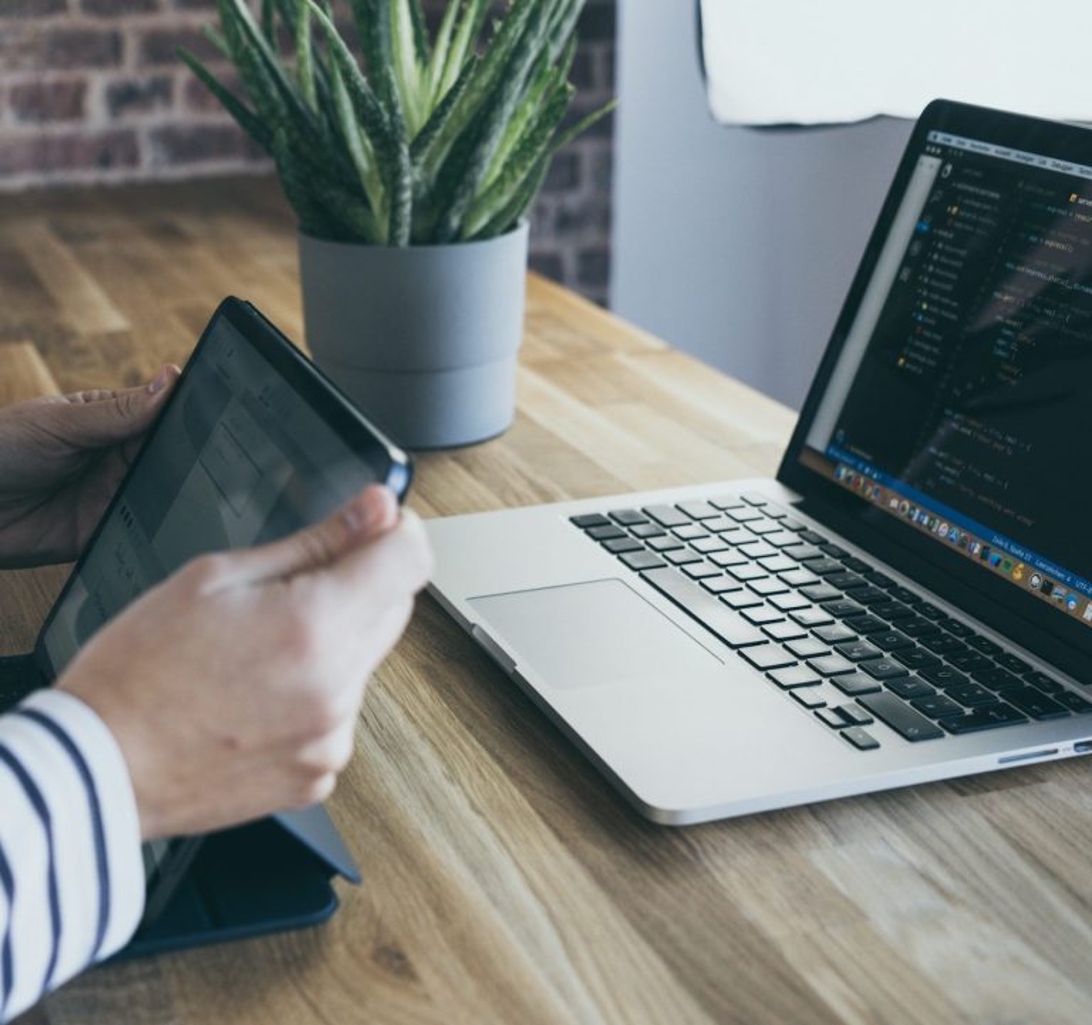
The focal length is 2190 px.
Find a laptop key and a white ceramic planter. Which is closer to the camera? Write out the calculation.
Laptop key: pixel (704, 609), depth ≈ 117.3 cm
White ceramic planter: pixel (421, 331), depth ≈ 147.6 cm
Depths: 117.3 < 147.6
Closer: laptop key
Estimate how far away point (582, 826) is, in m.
1.006
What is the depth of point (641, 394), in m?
1.667
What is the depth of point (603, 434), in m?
1.562
